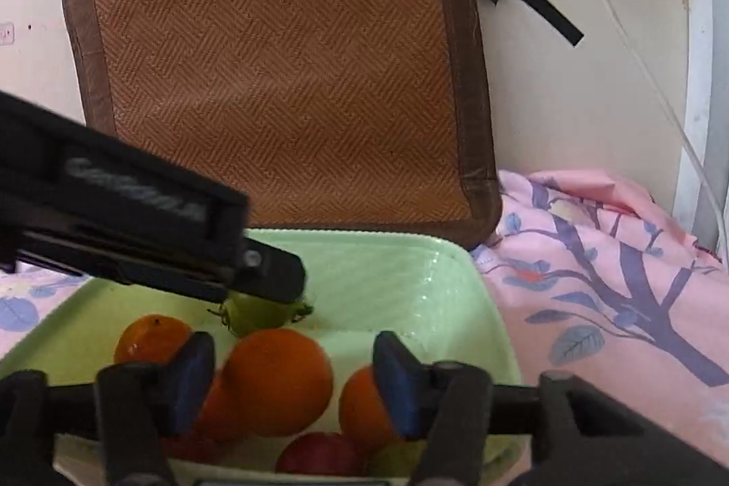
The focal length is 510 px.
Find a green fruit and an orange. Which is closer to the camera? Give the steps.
Green fruit: at (244, 313), depth ≈ 24.0 cm
Orange: at (278, 374), depth ≈ 15.9 cm
Depths: 15.9 < 24.0
Closer: orange
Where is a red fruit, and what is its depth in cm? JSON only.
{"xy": [311, 453], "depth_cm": 14.1}
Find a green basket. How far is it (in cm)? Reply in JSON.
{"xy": [421, 288], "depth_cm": 23.8}
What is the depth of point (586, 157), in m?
0.438
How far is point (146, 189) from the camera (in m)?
0.114
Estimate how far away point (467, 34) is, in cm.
39.4
